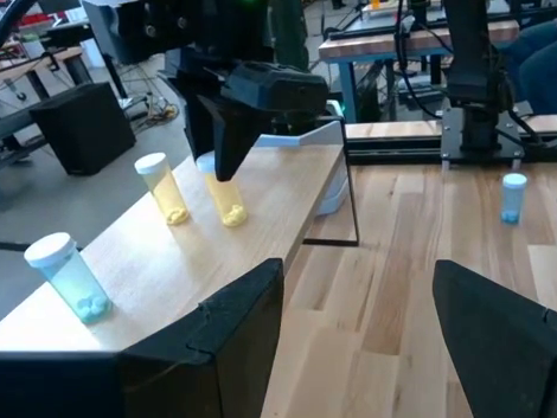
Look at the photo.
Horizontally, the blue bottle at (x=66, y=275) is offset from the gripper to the left.
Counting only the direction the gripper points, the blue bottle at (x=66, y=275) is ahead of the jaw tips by 4.6 inches.
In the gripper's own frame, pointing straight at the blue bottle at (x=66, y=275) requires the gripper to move down.
